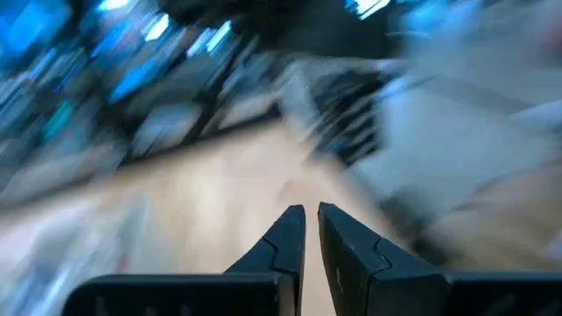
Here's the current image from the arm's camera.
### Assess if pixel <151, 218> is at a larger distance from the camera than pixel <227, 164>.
No.

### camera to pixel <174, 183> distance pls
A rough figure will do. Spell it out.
Fifty-three centimetres.

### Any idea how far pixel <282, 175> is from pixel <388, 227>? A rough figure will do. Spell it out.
Twenty centimetres.

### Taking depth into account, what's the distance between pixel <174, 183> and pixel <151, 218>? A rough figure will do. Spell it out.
Nine centimetres.

